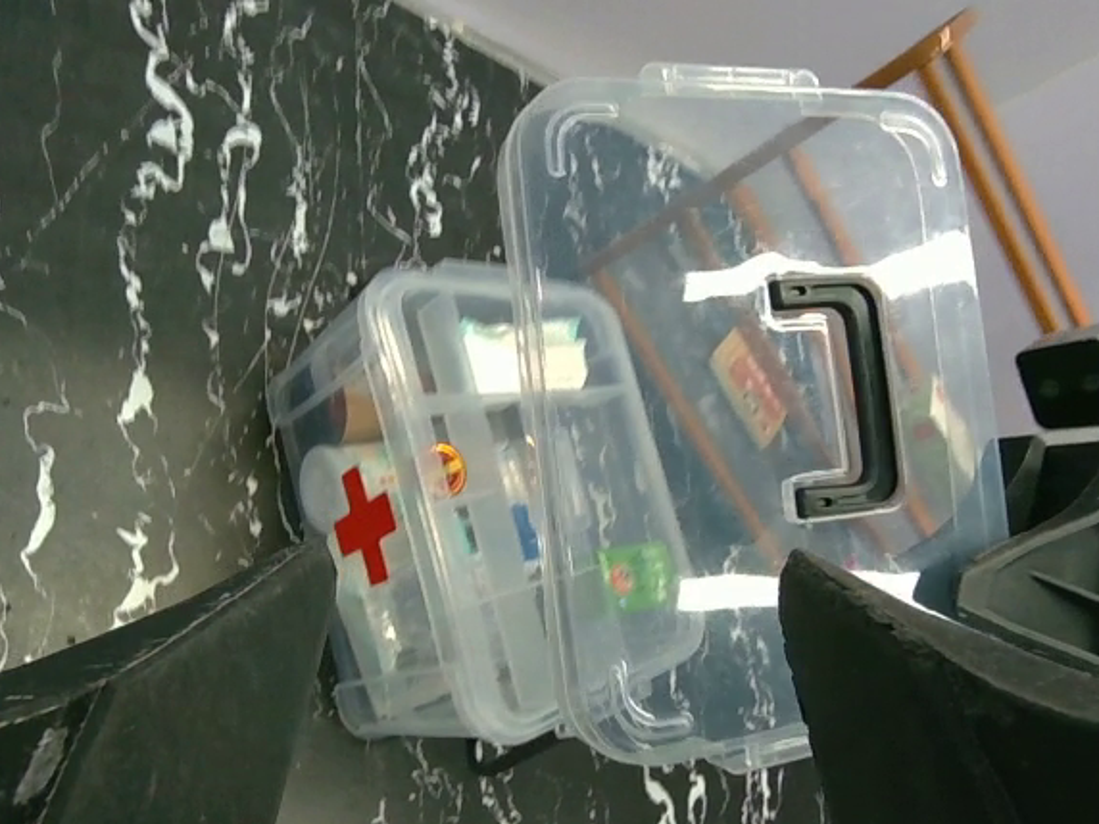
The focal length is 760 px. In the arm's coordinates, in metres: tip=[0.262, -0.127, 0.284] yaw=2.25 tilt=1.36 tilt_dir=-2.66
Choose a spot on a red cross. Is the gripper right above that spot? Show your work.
Red cross: at (367, 523)
Where the gripper would land: (137, 684)
Gap right in the image ≈ 0.065 m
Gap up in the image ≈ 0.075 m
Image right, in the arm's axes = (cos(yaw), sin(yaw)) = (cos(2.25), sin(2.25)) = (-0.628, 0.778)
Image up, in the arm's axes = (-sin(yaw), cos(yaw)) = (-0.778, -0.628)
Move = gap right × image right + gap up × image up = 0.065 × (-0.628, 0.778) + 0.075 × (-0.778, -0.628) = (-0.099, 0.003) m
Goal = tip + move = (0.262, -0.127) + (-0.099, 0.003) = (0.163, -0.124) m
Length of the move = √((-0.099)² + 0.003²) = 0.099 m
Lined up (within 0.02 m)? 0.099 ≥ 0.02, so no
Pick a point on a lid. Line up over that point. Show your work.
Lid: at (763, 221)
Where the gripper would land: (137, 684)
Gap right in the image ≈ 0.085 m
Gap up in the image ≈ 0.132 m
Image right, in the arm's axes = (cos(yaw), sin(yaw)) = (cos(2.25), sin(2.25)) = (-0.628, 0.778)
Image up, in the arm's axes = (-sin(yaw), cos(yaw)) = (-0.778, -0.628)
Move = gap right × image right + gap up × image up = 0.085 × (-0.628, 0.778) + 0.132 × (-0.778, -0.628) = (-0.156, -0.017) m
Goal = tip + move = (0.262, -0.127) + (-0.156, -0.017) = (0.106, -0.144) m
Length of the move = √((-0.156)² + (-0.017)²) = 0.157 m
Lined up to begin with (within 0.02 m)? 0.157 ≥ 0.02, so no
